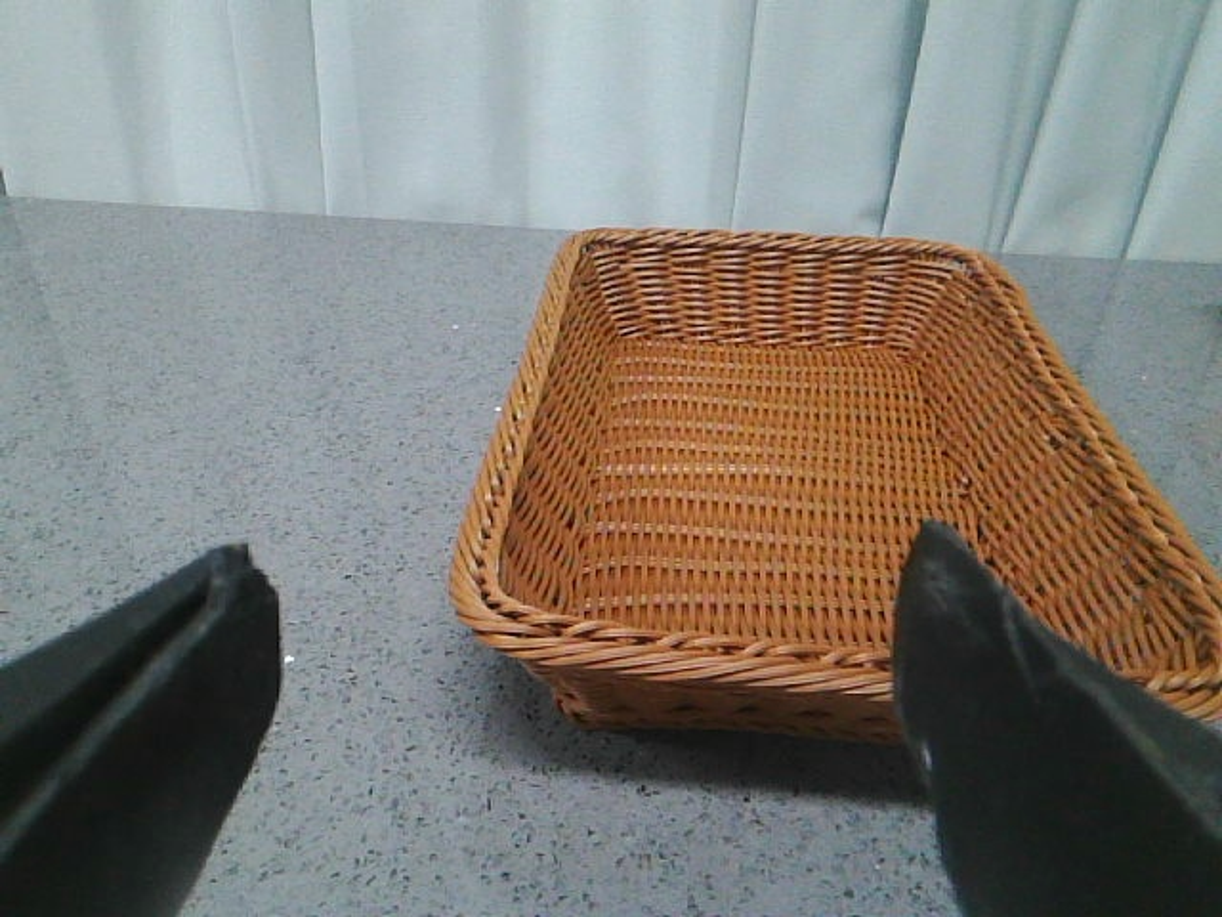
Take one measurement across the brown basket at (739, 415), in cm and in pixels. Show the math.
Real span ≈ 24.4 cm
Edge pixels: (481, 470), (1164, 502)
Span in pixels = √((1164 − 481)² + (502 − 470)²) = 684 px
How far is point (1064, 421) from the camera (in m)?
0.39
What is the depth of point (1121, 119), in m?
0.68
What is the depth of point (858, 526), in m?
0.41
